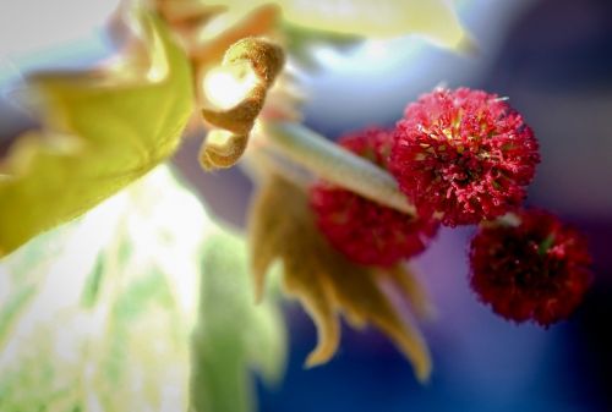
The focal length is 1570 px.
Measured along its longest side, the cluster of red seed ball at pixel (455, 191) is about 2.0 cm.
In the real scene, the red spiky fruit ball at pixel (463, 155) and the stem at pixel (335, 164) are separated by 1.3 cm, point to point.
